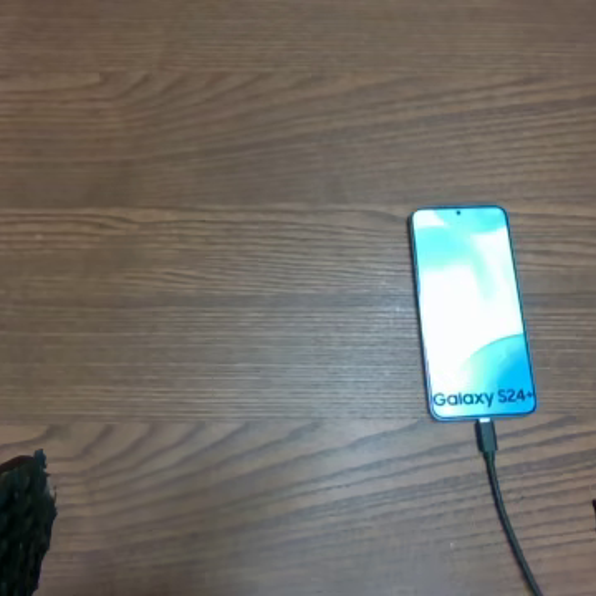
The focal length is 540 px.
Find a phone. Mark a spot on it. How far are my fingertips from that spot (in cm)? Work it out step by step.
Where the fingertips would meet: pixel (307, 489), depth ≈ 9.5 cm
Phone: pixel (471, 320), depth ≈ 38.8 cm
Forward = object depth - fingertip depth = 38.8 - 9.5 = 29.3 cm
Right of the fingertips ≈ 11.5 cm
Down from the fingertips ≈ -1.8 cm
Total distance = √(forward² + right² + down²) = √(29.3² + 11.5² + (-1.8)²) = 31.5 cm
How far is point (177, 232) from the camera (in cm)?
40.6
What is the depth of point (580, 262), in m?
0.410
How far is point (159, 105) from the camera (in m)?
0.436
